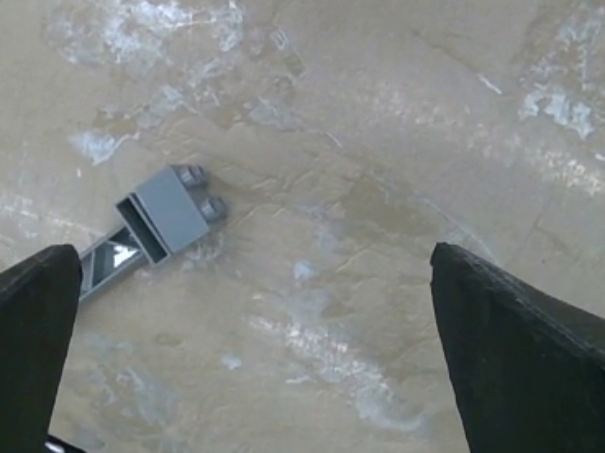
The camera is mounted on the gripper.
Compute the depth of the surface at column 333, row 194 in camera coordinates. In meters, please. 0.282m
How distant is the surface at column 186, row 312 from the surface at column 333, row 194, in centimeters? 8.6cm
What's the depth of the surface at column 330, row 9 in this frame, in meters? 0.273m
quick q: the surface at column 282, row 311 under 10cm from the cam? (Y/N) N
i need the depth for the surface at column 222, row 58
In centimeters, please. 28.1cm
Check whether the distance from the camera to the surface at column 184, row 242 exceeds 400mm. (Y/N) N
